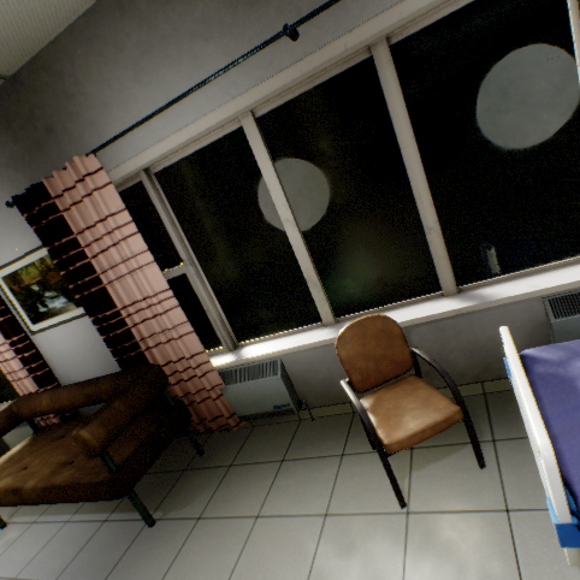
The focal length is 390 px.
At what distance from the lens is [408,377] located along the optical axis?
2.45 m

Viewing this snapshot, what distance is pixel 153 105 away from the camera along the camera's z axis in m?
2.73

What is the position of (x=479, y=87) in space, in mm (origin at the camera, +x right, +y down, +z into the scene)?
(1081, -1139, 2244)

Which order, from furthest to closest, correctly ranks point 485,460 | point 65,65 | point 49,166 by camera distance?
point 49,166, point 65,65, point 485,460

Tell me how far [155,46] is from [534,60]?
7.32ft

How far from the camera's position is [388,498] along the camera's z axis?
7.10ft

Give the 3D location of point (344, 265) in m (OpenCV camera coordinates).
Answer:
(0.41, -0.17, 2.88)

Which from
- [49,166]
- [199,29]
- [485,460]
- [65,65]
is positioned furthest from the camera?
[49,166]

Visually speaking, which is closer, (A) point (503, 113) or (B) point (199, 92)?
(A) point (503, 113)

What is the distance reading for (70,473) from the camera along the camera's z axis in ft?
9.46

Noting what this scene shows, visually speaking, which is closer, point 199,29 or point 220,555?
point 220,555

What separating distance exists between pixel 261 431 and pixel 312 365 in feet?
2.80

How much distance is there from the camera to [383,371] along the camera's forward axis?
7.92ft

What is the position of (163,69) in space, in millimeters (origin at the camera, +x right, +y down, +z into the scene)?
(-811, -1406, 2623)

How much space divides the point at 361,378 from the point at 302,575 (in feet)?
3.69

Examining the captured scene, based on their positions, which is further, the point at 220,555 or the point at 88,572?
the point at 88,572

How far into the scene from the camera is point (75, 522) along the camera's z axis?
323cm

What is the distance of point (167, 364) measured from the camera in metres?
3.38

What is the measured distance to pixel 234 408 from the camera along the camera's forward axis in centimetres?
337

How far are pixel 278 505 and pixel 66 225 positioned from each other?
8.81 ft

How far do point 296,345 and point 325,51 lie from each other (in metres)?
1.90

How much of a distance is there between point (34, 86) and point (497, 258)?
3492mm

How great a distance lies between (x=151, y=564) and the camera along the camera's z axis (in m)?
2.43
